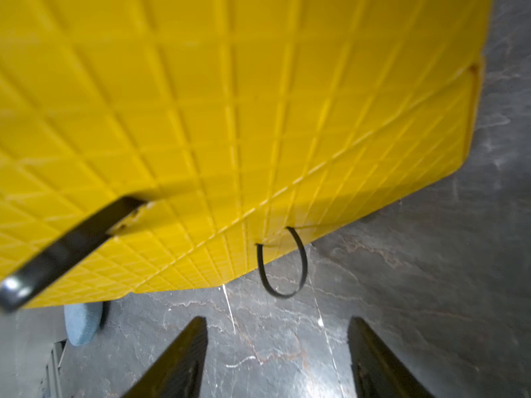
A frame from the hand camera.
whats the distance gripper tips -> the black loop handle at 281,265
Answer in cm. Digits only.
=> 6.5
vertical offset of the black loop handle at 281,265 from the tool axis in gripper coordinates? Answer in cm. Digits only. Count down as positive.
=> 2.3
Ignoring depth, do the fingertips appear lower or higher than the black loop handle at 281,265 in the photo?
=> lower
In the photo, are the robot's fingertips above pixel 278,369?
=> yes
